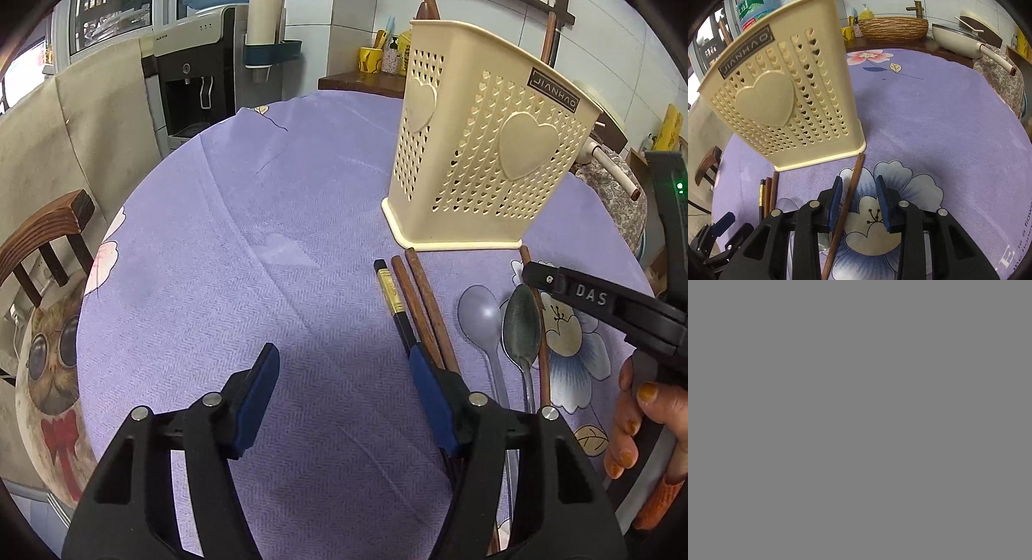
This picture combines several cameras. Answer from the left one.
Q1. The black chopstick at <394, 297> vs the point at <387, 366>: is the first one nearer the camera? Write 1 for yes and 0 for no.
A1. 0

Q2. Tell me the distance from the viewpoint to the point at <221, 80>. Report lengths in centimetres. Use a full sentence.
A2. Relative to the camera, the point at <221, 80> sits at a depth of 49cm.

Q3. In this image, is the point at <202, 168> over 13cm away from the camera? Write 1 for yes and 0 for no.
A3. 1

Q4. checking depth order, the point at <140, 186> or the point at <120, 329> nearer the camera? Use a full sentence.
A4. When the point at <140, 186> and the point at <120, 329> are compared by distance to the camera, the closer is the point at <120, 329>.

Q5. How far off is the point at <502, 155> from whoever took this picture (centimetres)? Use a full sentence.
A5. From the viewpoint of this photo, the point at <502, 155> is 13cm away.

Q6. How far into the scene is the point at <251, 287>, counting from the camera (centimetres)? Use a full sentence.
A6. The point at <251, 287> is at a depth of 16cm.

